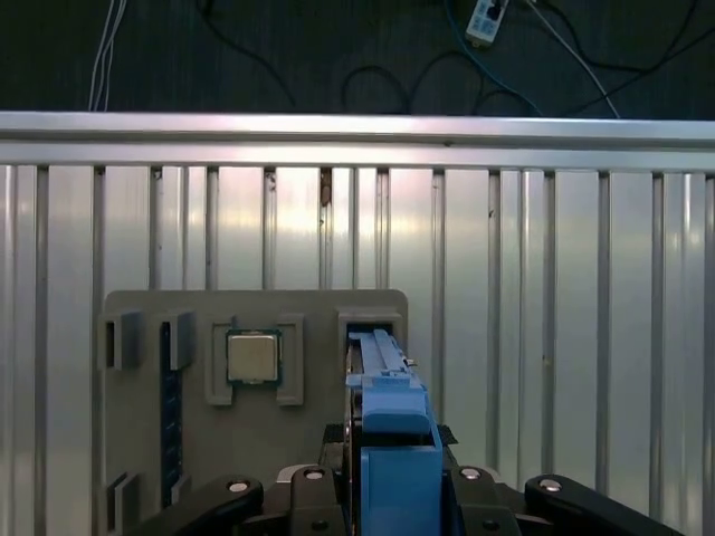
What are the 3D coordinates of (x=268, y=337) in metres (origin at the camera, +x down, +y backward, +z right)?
(0.041, -0.291, -0.057)

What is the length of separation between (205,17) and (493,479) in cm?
134.3

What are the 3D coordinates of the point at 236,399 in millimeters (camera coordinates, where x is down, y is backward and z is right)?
(85, -301, -82)

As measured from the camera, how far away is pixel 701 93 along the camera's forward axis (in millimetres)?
1177

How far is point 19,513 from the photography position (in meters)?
0.308

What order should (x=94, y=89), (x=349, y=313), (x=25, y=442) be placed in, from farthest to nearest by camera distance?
(x=94, y=89) → (x=25, y=442) → (x=349, y=313)

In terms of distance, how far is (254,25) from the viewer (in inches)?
45.45

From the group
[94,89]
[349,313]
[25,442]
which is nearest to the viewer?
[349,313]

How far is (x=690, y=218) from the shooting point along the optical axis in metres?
0.318

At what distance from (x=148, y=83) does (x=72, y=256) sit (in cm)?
103.4

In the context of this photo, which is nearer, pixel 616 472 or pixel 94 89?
pixel 616 472

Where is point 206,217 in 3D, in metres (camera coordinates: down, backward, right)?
(-0.041, -0.314, -0.106)

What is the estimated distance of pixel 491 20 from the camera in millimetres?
1148

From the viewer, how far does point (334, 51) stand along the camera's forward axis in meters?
1.156

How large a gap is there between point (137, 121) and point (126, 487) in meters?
0.249

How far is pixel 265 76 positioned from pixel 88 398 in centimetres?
104.1

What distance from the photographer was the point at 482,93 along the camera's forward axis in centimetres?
116.2

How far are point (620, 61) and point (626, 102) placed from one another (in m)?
0.109

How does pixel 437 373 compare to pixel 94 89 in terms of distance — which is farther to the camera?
pixel 94 89

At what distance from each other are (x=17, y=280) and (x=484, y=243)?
1.089 feet

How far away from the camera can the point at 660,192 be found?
32.0cm

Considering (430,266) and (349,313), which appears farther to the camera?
(430,266)

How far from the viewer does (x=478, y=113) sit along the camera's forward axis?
116.1cm
